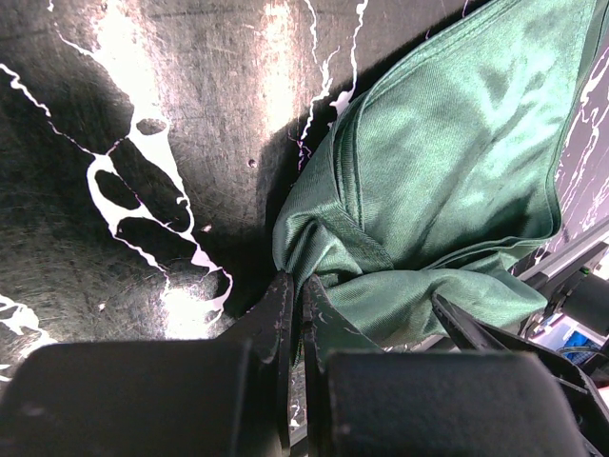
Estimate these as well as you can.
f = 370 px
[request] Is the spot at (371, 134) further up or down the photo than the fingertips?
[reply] Up.
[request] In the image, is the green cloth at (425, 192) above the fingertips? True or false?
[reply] True.
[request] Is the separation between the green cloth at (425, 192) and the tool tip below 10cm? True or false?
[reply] True.
